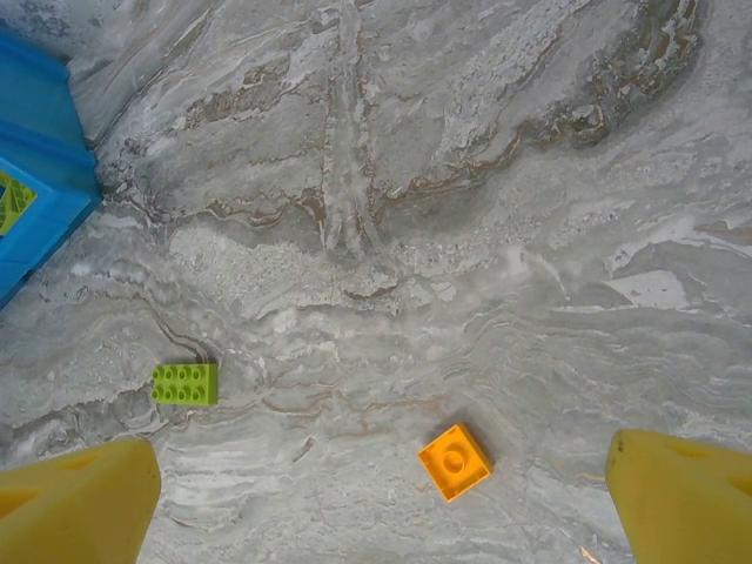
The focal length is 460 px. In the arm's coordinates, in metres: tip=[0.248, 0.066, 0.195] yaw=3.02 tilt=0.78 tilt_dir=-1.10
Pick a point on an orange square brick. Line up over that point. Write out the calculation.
Orange square brick: at (455, 463)
Spot straight below the gripper: (543, 396)
Offset right in the picture ≈ -0.050 m
Offset up in the picture ≈ -0.037 m
Picture right, in the arm's axes = (cos(yaw), sin(yaw)) = (cos(3.02), sin(3.02)) = (-0.993, 0.121)
Picture up, in the arm's axes = (-sin(yaw), cos(yaw)) = (-0.121, -0.993)
Move = offset right × picture right + offset up × picture up = -0.050 × (-0.993, 0.121) + (-0.037) × (-0.121, -0.993) = (0.054, 0.031) m
Target = tip + move = (0.248, 0.066) + (0.054, 0.031) = (0.302, 0.097) m
Length of the move = √(0.054² + 0.031²) = 0.062 m
Lined up before the move (within 0.02 m)? 0.062 ≥ 0.02, so no
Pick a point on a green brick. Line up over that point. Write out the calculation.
Green brick: at (181, 384)
Spot straight below the gripper: (543, 396)
Offset right in the picture ≈ -0.274 m
Offset up in the picture ≈ 0.006 m
Picture right, in the arm's axes = (cos(yaw), sin(yaw)) = (cos(3.02), sin(3.02)) = (-0.993, 0.121)
Picture up, in the arm's axes = (-sin(yaw), cos(yaw)) = (-0.121, -0.993)
Move = offset right × picture right + offset up × picture up = -0.274 × (-0.993, 0.121) + 0.006 × (-0.121, -0.993) = (0.271, -0.039) m
Target = tip + move = (0.248, 0.066) + (0.271, -0.039) = (0.519, 0.027) m
Length of the move = √(0.271² + (-0.039)²) = 0.274 m
Lined up before the move (within 0.02 m)? 0.274 ≥ 0.02, so no
